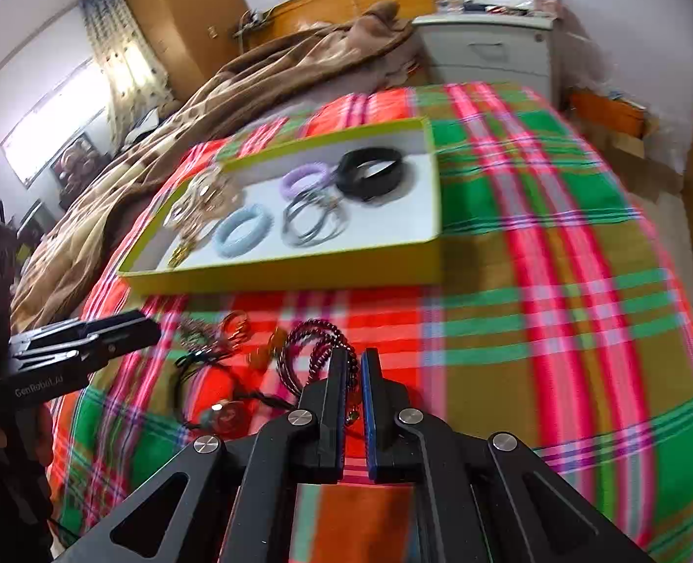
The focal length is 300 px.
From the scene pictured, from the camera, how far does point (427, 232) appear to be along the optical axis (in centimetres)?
18.3

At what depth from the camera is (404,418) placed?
0.077 metres

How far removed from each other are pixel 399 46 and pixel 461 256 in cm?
83.8

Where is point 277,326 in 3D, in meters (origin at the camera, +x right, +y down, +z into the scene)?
(-0.041, 0.027, 0.178)

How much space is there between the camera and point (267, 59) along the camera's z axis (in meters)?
1.082

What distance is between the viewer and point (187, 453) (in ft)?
0.199

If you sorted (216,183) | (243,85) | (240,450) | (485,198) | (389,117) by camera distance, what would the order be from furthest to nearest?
(243,85) > (389,117) > (216,183) > (485,198) > (240,450)

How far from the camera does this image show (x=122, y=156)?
1.163m

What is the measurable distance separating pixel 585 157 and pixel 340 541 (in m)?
0.318

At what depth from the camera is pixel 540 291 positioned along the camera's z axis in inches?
5.46

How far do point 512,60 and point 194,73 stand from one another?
1.955 m

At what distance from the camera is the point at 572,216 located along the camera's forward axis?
0.158 meters

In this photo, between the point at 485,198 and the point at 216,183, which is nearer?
the point at 485,198

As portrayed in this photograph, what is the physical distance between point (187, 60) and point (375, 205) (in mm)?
2186

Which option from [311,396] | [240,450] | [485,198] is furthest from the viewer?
[485,198]

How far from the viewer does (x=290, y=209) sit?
0.243 m

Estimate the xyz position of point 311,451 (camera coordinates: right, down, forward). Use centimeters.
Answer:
(-0.9, 4.5, 7.1)

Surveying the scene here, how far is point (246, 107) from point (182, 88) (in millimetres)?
1943

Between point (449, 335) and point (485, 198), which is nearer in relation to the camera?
point (449, 335)

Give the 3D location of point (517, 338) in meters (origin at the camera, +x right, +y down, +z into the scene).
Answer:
(0.083, 0.028, 0.129)

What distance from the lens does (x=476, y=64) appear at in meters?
0.635

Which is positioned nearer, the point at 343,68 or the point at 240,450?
the point at 240,450

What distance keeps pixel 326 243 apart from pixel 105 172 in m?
1.696
